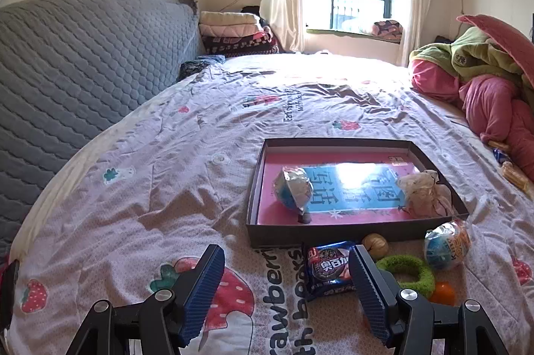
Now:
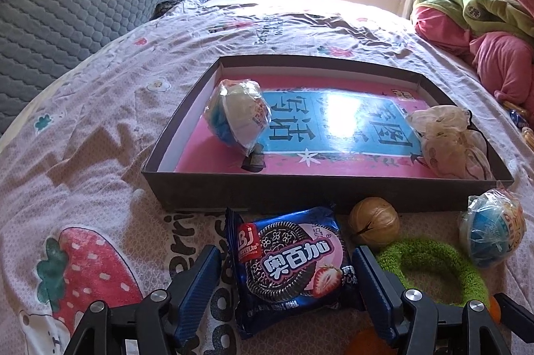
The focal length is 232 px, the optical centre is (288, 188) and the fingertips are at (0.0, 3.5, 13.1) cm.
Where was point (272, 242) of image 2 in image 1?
[324, 255]
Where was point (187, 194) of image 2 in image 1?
[267, 237]
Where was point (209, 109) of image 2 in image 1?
[276, 187]
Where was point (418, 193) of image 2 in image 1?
[401, 229]
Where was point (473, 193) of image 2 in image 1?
[431, 227]
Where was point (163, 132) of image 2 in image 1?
[242, 199]
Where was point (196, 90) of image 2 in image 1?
[257, 168]
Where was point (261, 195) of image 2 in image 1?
[314, 235]
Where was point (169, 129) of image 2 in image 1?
[251, 198]
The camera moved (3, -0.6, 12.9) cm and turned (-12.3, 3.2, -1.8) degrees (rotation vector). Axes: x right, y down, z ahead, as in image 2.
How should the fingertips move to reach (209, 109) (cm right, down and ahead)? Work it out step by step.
Match in image 1: (276, 187)
Lens distortion: too large to triangulate
Estimated depth ≈ 16.5 cm
Right of the camera ≈ -6.2 cm
Down from the camera ≈ -6.1 cm
From the fingertips = (right, down, depth) − fingertips = (-6.2, -6.1, 16.5) − (0.0, 3.5, 13.1) = (-6.2, -9.6, 3.4) cm
Would closing now pinch that exact spot? no
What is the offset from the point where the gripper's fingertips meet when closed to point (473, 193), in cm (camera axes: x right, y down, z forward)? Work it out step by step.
Match in image 1: (431, 227)
Lens distortion: too large to triangulate
Estimated depth ≈ 14.0 cm
Right of the camera ≈ 14.5 cm
Down from the camera ≈ 0.4 cm
From the fingertips = (right, down, depth) − fingertips = (14.5, 0.4, 14.0) − (0.0, 3.5, 13.1) = (14.5, -3.1, 0.9) cm
Would closing now pinch that exact spot? no
